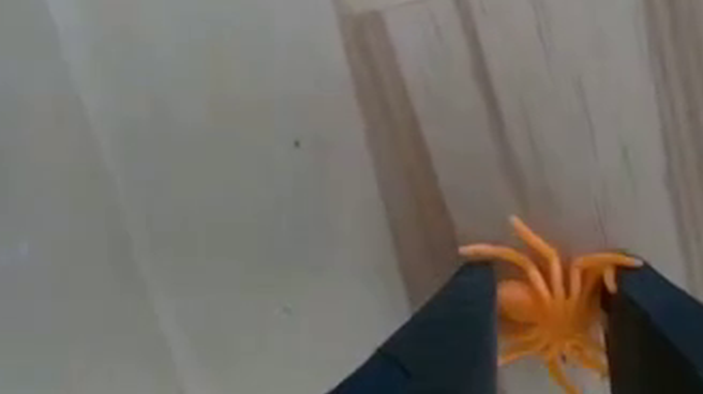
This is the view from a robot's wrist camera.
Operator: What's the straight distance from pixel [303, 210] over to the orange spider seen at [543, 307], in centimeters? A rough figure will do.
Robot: 4 centimeters
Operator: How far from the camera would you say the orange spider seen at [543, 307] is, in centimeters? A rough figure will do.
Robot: 9 centimeters
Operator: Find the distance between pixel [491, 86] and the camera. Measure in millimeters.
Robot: 88 millimeters
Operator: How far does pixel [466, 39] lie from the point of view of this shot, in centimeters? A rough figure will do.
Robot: 9 centimeters
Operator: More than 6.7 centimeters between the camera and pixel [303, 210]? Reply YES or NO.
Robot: YES
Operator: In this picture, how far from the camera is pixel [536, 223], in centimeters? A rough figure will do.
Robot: 9 centimeters
